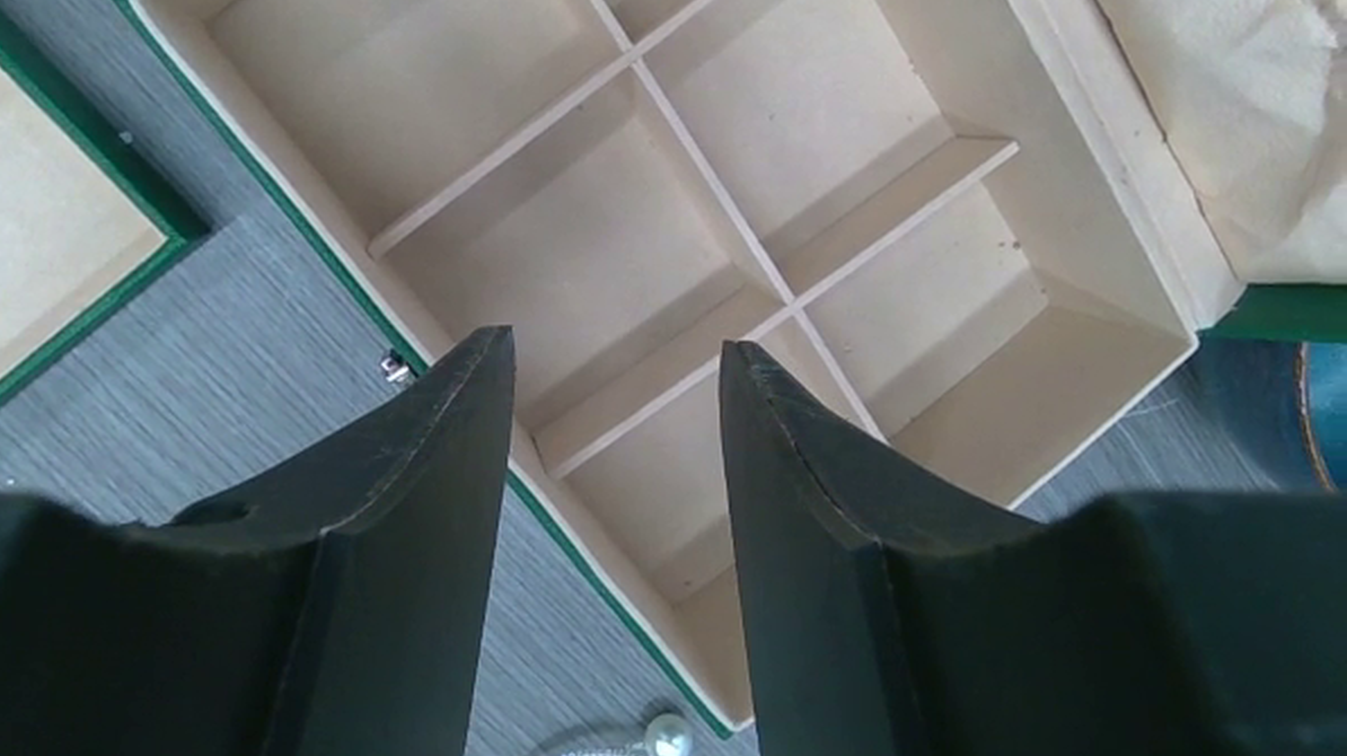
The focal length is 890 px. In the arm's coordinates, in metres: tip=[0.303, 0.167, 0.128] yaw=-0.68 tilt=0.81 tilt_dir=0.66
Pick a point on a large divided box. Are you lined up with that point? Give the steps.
Large divided box: at (628, 50)
Going straight down, the gripper lands at: (532, 281)
Error right in the picture ≈ 0.019 m
Error up in the picture ≈ 0.061 m
Picture right, in the arm's axes = (cos(yaw), sin(yaw)) = (cos(-0.68), sin(-0.68)) = (0.778, -0.629)
Picture up, in the arm's axes = (-sin(yaw), cos(yaw)) = (0.629, 0.778)
Move = error right × picture right + error up × picture up = 0.019 × (0.778, -0.629) + 0.061 × (0.629, 0.778) = (0.053, 0.036) m
Target = tip + move = (0.303, 0.167) + (0.053, 0.036) = (0.356, 0.203) m
Distance to move = √(0.053² + 0.036²) = 0.064 m
Lined up (within 0.02 m)? 0.064 ≥ 0.02, so no
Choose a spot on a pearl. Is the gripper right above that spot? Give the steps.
Pearl: at (666, 736)
Going straight down, the gripper lands at: (532, 281)
Error right in the picture ≈ 0.043 m
Error up in the picture ≈ -0.150 m
Picture right, in the arm's axes = (cos(yaw), sin(yaw)) = (cos(-0.68), sin(-0.68)) = (0.778, -0.629)
Picture up, in the arm's axes = (-sin(yaw), cos(yaw)) = (0.629, 0.778)
Move = error right × picture right + error up × picture up = 0.043 × (0.778, -0.629) + (-0.150) × (0.629, 0.778) = (-0.061, -0.144) m
Target = tip + move = (0.303, 0.167) + (-0.061, -0.144) = (0.242, 0.023) m
Distance to move = √((-0.061)² + (-0.144)²) = 0.156 m
Lined up (within 0.02 m)? 0.156 ≥ 0.02, so no
